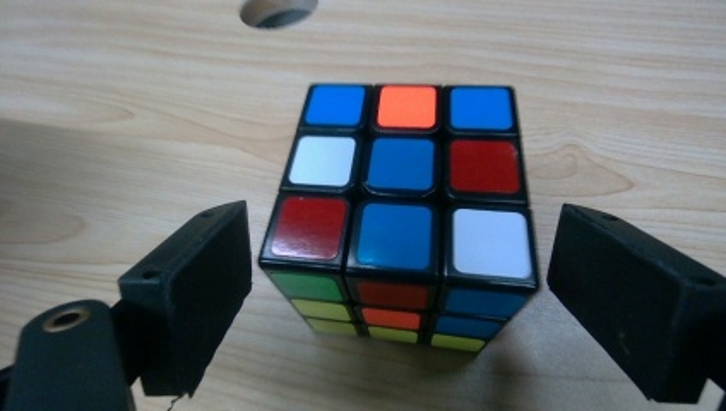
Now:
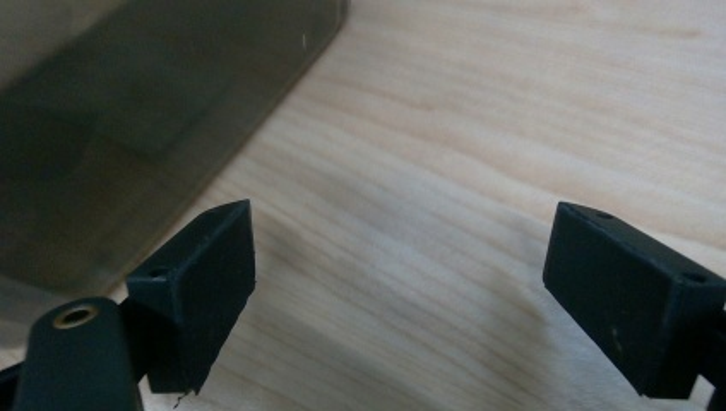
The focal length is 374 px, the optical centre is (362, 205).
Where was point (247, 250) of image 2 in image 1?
on the gripper
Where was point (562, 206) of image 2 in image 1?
on the gripper
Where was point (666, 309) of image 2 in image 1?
on the gripper
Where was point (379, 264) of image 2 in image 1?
out of view
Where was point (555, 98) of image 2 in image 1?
out of view
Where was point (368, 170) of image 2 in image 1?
out of view
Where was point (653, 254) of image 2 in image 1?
on the gripper
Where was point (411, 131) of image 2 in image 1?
out of view
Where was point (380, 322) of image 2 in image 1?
out of view
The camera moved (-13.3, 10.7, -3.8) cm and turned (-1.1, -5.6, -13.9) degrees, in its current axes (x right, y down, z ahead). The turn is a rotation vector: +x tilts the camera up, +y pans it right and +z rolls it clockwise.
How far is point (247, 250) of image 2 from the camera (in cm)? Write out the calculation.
Same point in image 1: it moves with the camera, so can't triangulate
Depth ≈ 8.8 cm
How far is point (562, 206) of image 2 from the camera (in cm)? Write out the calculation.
Same point in image 1: it moves with the camera, so can't triangulate
Depth ≈ 8.5 cm
